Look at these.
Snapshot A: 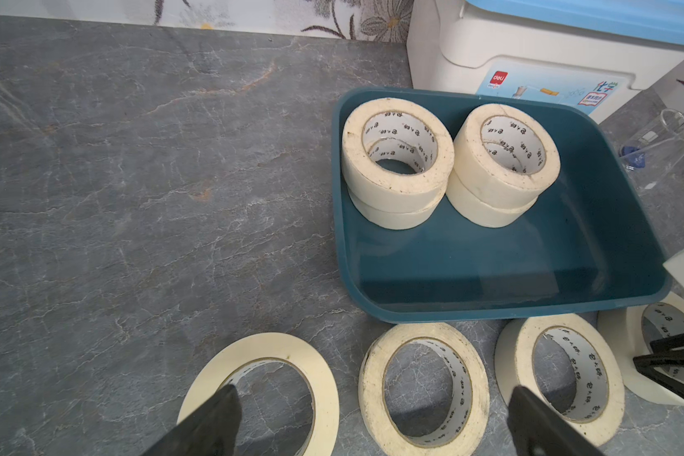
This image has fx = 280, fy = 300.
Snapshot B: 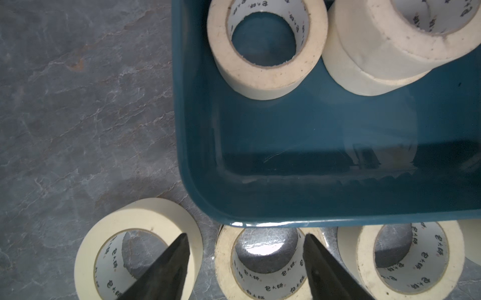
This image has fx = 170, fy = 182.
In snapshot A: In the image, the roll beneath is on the right.
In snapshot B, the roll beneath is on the right.
